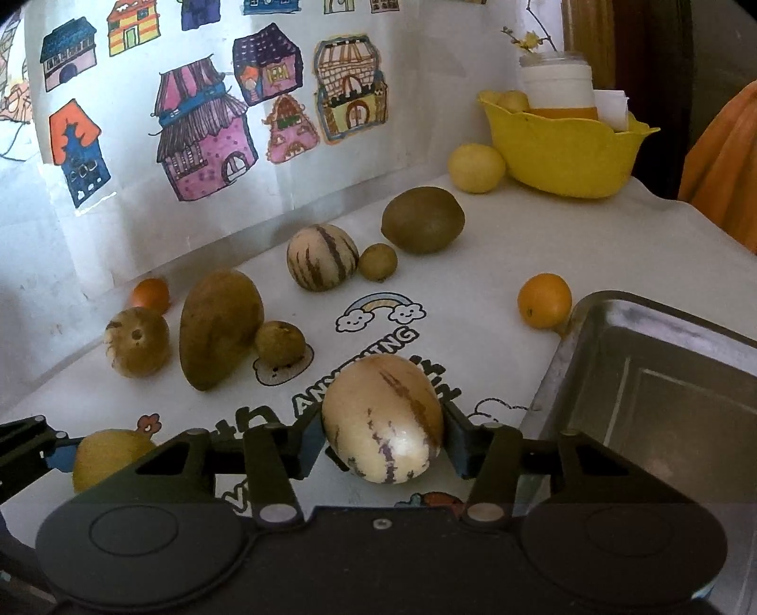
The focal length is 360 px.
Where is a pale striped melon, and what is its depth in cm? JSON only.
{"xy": [321, 255], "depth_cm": 24.1}
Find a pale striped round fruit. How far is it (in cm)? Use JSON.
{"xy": [382, 410], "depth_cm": 11.4}
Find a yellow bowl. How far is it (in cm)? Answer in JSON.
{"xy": [568, 156], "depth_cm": 28.8}
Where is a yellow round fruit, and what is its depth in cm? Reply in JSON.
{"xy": [477, 167], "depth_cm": 34.1}
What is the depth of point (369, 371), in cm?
12.3
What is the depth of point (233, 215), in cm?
27.0
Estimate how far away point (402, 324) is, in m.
0.229
